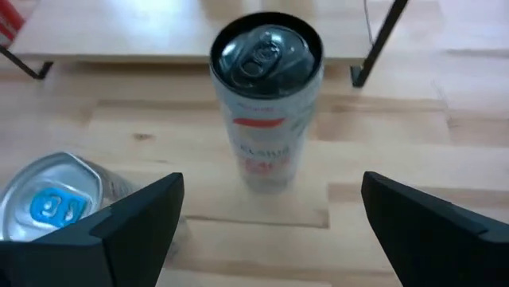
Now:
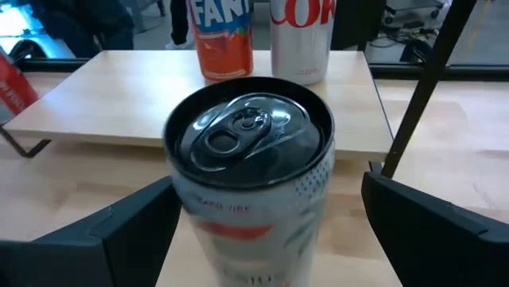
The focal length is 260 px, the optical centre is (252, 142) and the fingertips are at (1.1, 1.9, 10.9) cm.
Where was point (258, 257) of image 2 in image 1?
[273, 139]
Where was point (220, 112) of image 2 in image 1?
[245, 44]
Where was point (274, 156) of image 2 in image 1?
[285, 75]
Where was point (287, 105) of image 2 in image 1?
[291, 36]
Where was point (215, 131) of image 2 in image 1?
[245, 60]
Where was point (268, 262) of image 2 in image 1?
[279, 142]
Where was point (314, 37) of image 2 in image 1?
out of view
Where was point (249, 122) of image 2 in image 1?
[267, 52]
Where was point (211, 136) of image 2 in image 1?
[243, 63]
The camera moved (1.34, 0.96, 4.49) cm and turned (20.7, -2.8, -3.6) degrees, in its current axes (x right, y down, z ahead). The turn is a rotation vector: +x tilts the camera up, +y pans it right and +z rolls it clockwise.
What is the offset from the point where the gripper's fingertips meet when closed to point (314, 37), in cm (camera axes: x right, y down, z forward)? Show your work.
In image 1: out of view, so can't triangulate
Estimated depth ≈ 25.3 cm
Right of the camera = (x − centre x) × depth ÷ focal length = (314 − 252) × 25.3 ÷ 260 = 6.0 cm
Down from the camera = (y − centre y) × depth ÷ focal length = (37 − 142) × 25.3 ÷ 260 = -10.2 cm
Offset = (right, down, depth) − fingertips = (6.0, -10.2, 25.3) − (1.1, 1.9, 10.9) = (4.9, -12.1, 14.4) cm
Between the fingers? no
